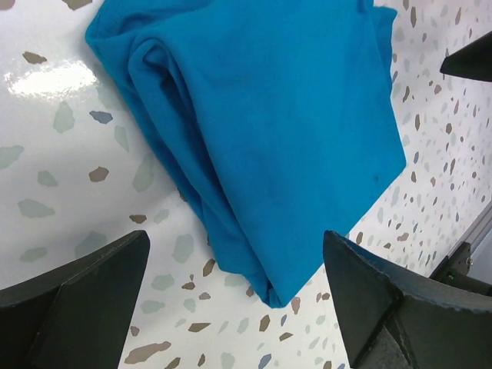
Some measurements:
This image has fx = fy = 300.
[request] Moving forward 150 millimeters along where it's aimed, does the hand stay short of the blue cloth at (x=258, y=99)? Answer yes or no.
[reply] No.
